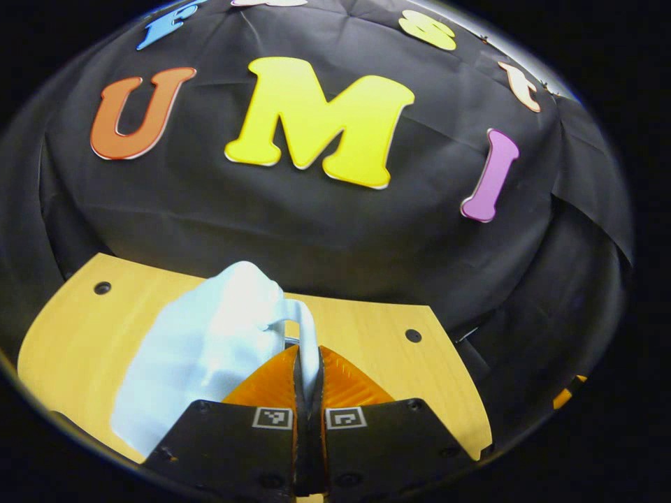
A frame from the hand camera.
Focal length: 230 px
(1) What's the 3D distance the spot at (307,365) to the spot at (341,239)? Measure in centimetres. Answer in a sentence.
Solution: My estimate is 40.1 cm.
(2) the depth at the spot at (278,132)? Measure in centimetres. Tell me briefly.
Solution: 34.5 cm from the camera.
(3) The spot at (396,170) is how far from the camera? Measure in centimetres. Tell me briefly.
Solution: Roughly 42.1 cm from the viewpoint.
(4) The spot at (338,368) — depth? Measure in centimetres. Tell me briefly.
Solution: 10.8 cm.
(5) What distance separates the spot at (341,239) from the camera? Measure in centimetres. Answer in a sentence.
Solution: It's 49.6 cm away.
(6) I'd like the distance from the camera to the spot at (460,174). Measure in centimetres. Tell me briefly.
Solution: 44.2 cm from the camera.
